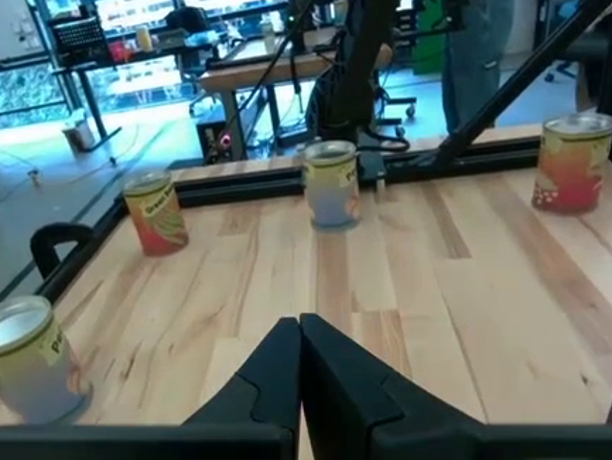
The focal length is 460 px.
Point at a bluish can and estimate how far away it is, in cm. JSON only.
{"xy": [328, 156], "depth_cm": 55.6}
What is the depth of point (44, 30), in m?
3.899
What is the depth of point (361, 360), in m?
0.079
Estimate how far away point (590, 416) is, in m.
0.307
